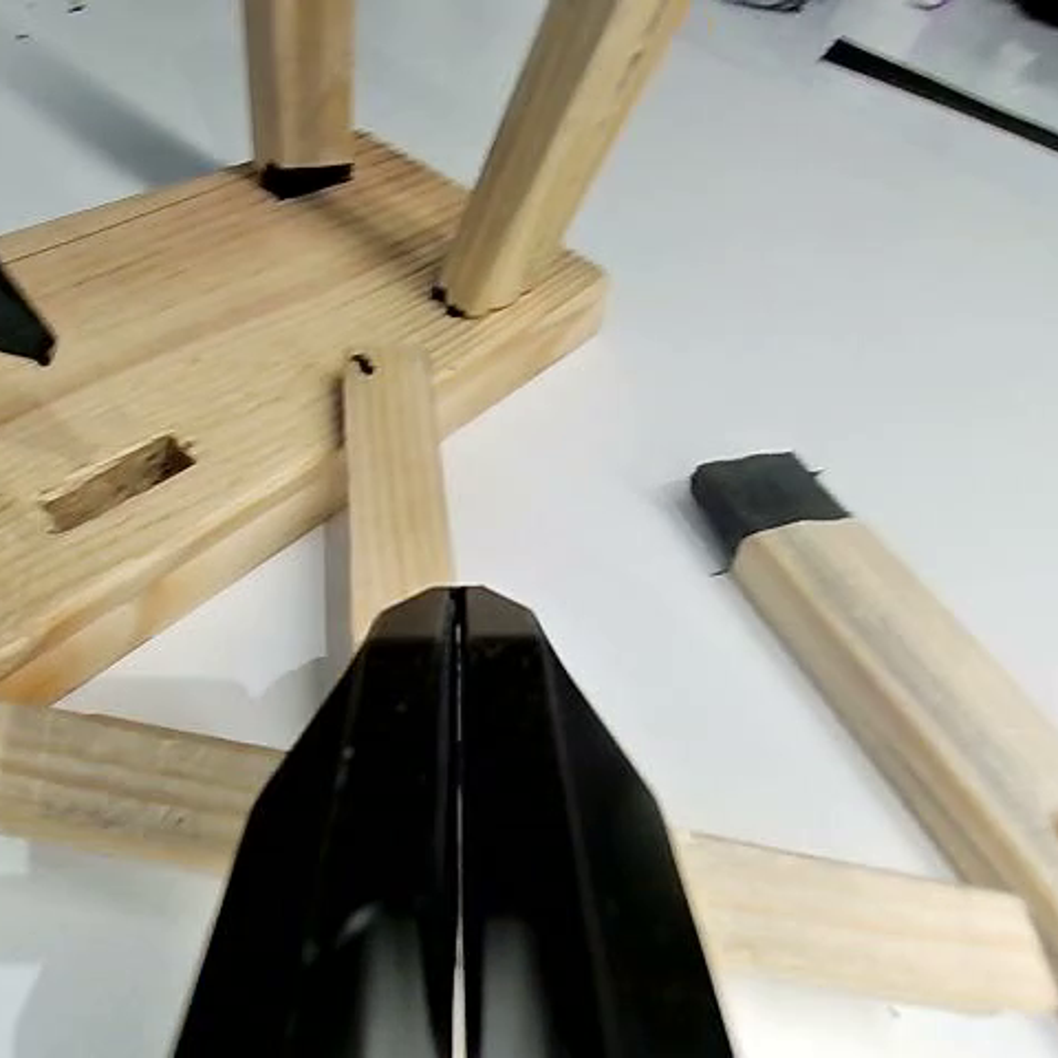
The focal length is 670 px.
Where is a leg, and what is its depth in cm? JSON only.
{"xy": [596, 54], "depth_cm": 15.9}
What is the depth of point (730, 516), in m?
0.20
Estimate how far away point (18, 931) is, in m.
0.12
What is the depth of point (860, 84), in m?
0.47
